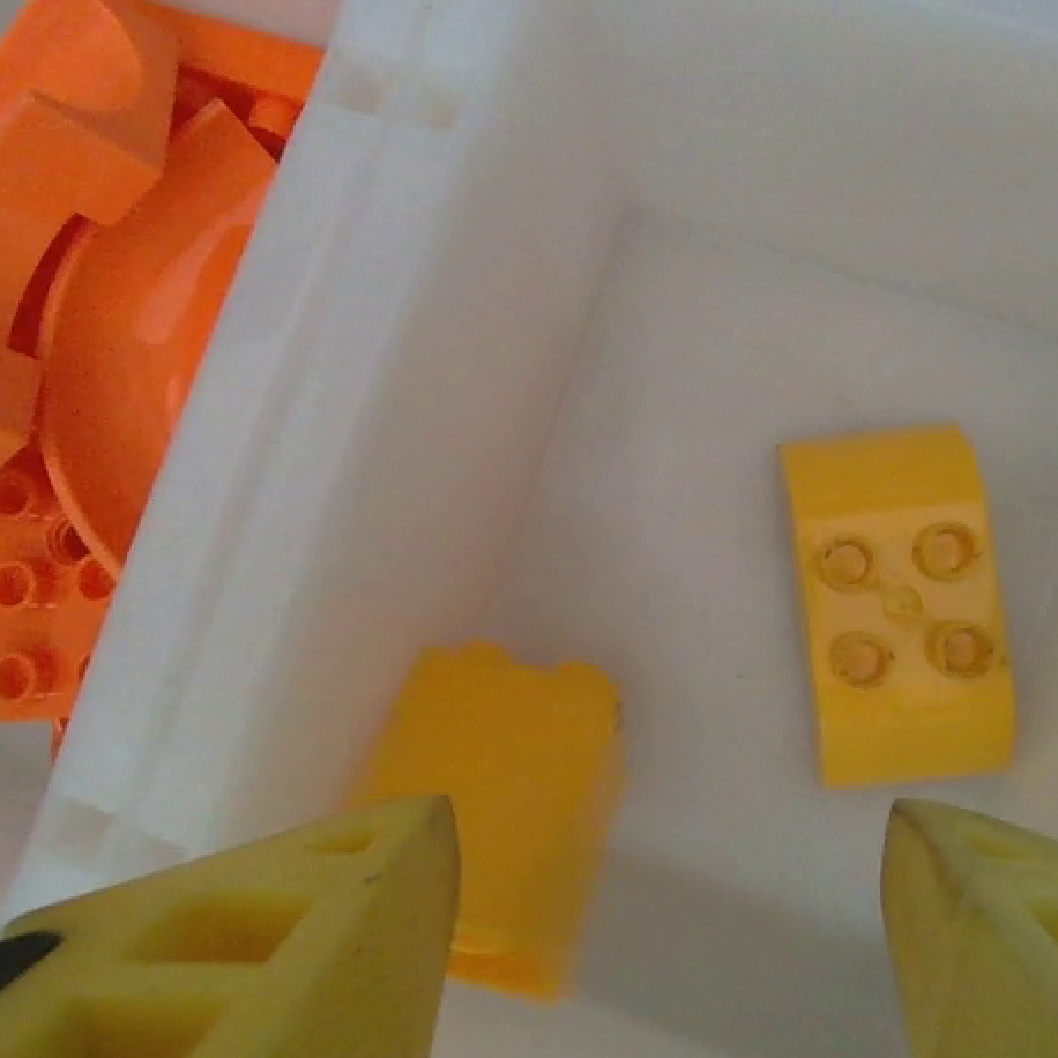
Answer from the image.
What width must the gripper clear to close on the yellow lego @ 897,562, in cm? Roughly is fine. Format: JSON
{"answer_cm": 3}
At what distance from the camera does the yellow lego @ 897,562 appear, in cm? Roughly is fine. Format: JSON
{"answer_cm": 15}
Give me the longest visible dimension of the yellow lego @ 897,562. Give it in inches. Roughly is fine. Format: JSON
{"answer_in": 2}
